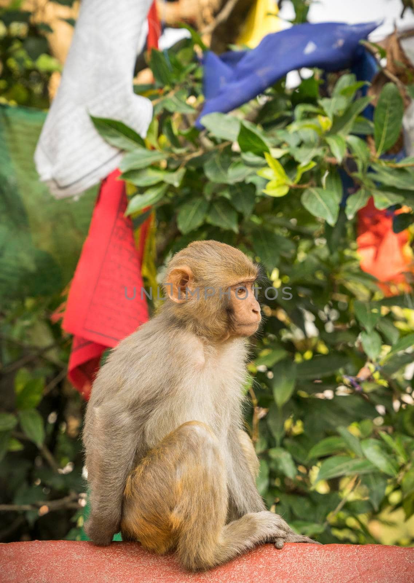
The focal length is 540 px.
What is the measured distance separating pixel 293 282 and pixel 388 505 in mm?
1558

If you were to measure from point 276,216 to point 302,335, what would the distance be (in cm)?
86

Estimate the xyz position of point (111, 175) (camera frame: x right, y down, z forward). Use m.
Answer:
(-0.55, -0.67, 3.12)

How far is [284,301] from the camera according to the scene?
330 cm

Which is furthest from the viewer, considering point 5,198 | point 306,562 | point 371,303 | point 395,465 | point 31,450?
point 31,450

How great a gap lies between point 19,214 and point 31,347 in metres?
1.06

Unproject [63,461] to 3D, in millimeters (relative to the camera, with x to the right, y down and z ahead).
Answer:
(-1127, 1332, 4273)

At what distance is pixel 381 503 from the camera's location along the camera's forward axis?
3.40 m

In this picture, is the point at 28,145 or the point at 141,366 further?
the point at 28,145

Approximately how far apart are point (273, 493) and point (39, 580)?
5.10ft

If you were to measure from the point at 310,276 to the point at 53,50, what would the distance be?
328 centimetres

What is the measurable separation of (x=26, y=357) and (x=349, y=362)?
2575 mm

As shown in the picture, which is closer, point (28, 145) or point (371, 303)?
point (371, 303)

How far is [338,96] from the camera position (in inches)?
110

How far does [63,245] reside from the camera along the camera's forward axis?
3.75m

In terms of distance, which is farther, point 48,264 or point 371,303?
point 48,264

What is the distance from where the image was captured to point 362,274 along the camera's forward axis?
11.1 feet

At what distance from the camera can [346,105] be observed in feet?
9.12

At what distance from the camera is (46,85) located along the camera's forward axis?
5.14m

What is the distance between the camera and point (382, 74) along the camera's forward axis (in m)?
3.12

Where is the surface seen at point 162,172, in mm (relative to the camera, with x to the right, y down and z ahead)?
(-237, -635, 2906)

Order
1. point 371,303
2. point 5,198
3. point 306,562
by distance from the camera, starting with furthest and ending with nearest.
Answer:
1. point 5,198
2. point 371,303
3. point 306,562

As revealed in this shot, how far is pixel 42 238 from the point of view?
12.3 ft
